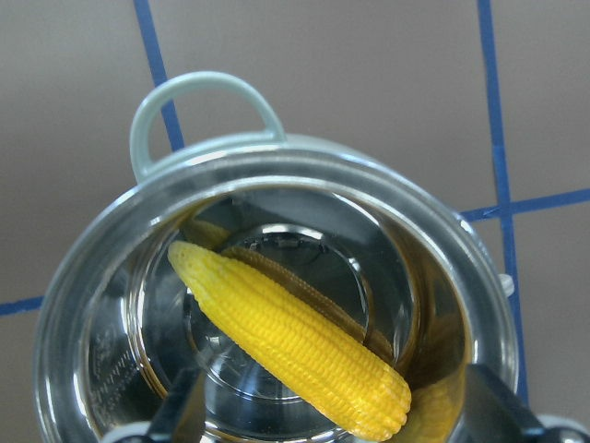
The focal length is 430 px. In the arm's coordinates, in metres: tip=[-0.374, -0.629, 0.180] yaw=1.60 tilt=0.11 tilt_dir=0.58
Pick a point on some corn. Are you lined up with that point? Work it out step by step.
Corn: at (300, 346)
Spot straight below the gripper: (303, 264)
Error right in the image ≈ -0.006 m
Error up in the image ≈ -0.032 m
Image right, in the arm's axes = (cos(yaw), sin(yaw)) = (cos(1.60), sin(1.60)) = (-0.029, 1.000)
Image up, in the arm's axes = (-sin(yaw), cos(yaw)) = (-1.000, -0.029)
Move = error right × image right + error up × image up = -0.006 × (-0.029, 1.000) + (-0.032) × (-1.000, -0.029) = (0.032, -0.005) m
New position = tip + move = (-0.374, -0.629) + (0.032, -0.005) = (-0.342, -0.634) m
Length of the move = √(0.032² + (-0.005)²) = 0.032 m
Lined up (within 0.02 m)? 0.032 ≥ 0.02, so no
